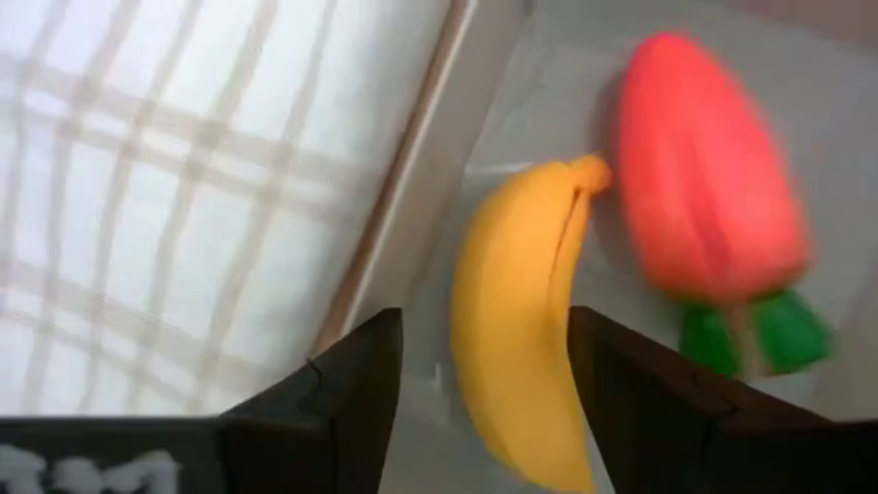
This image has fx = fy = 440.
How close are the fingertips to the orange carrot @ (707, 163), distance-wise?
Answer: Something like 6.2 cm.
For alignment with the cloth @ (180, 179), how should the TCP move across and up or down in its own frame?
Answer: Go 8.5 cm left and 3.0 cm up.
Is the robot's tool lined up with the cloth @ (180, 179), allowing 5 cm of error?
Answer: no
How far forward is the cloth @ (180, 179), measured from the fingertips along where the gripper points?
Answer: Close to 2.9 cm.
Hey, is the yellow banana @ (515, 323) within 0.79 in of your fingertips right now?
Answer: yes
